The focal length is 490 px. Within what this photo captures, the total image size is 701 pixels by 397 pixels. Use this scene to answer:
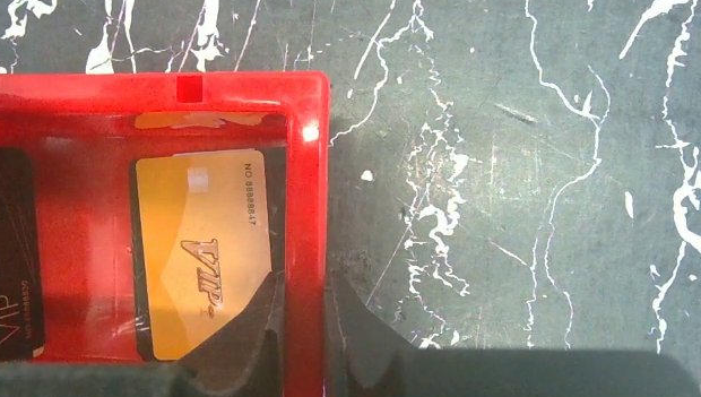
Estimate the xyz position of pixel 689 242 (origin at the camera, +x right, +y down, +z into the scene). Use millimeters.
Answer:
(131, 17, 199)

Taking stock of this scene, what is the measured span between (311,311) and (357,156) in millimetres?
87

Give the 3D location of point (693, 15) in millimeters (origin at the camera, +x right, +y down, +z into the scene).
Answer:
(128, -68, 195)

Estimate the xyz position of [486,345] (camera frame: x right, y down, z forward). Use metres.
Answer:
(0.056, 0.060, 0.203)

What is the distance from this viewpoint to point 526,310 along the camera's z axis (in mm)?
202

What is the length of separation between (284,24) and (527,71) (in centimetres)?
9.8

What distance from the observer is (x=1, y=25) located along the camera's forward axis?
20.2 centimetres

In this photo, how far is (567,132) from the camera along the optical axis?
7.81 inches

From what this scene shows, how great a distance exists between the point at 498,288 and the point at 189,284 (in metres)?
0.126

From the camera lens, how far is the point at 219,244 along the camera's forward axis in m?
0.194

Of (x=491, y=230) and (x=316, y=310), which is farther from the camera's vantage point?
(x=491, y=230)

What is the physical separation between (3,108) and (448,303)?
0.557 ft

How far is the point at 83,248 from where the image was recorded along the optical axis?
0.653 feet

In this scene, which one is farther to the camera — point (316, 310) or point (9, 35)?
point (9, 35)

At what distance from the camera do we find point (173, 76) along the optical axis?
0.418ft

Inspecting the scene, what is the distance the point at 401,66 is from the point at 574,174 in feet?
0.263

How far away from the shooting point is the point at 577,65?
0.646 ft

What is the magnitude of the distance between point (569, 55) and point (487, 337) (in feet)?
0.378

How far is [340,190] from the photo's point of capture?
201 millimetres

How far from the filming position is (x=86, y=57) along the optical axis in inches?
7.94
